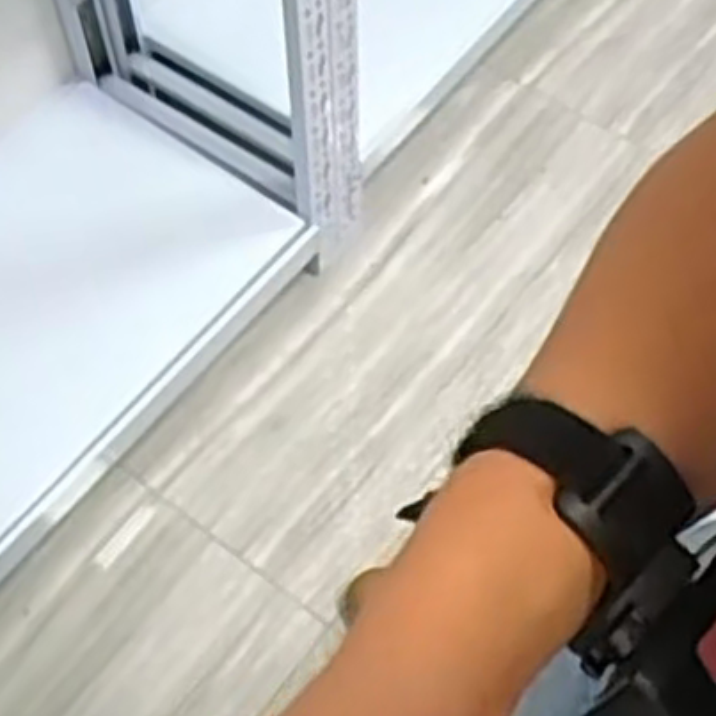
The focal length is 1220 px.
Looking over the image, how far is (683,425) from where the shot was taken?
36.0 cm

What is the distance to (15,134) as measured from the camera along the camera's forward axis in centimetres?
141.5

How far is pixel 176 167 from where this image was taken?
148.0 centimetres

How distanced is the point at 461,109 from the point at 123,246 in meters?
0.533

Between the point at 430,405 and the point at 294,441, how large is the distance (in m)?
0.173

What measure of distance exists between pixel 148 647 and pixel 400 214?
636 millimetres

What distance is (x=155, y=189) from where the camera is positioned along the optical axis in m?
1.459

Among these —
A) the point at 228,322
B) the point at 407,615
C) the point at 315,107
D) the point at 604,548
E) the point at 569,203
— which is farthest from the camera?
the point at 569,203

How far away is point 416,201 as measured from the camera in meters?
1.619

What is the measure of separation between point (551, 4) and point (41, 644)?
1.115 metres

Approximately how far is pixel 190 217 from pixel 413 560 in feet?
3.867

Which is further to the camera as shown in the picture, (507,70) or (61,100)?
(507,70)

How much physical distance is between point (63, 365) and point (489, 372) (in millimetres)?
515

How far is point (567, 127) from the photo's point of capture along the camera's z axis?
1684 millimetres

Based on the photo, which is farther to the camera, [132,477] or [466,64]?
[466,64]

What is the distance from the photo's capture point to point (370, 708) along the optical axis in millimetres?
279

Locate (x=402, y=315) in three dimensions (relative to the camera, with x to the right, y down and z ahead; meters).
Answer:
(0.055, -0.054, 1.541)

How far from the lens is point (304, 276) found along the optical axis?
1.521 meters

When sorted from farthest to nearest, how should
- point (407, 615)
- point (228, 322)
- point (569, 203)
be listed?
point (569, 203), point (228, 322), point (407, 615)

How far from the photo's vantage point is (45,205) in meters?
1.396

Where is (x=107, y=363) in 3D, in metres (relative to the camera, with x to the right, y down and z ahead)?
(-0.294, 0.006, 1.428)

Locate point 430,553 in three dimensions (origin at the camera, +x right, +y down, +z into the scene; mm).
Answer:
(18, 49, 312)

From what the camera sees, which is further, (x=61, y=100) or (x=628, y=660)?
(x=61, y=100)
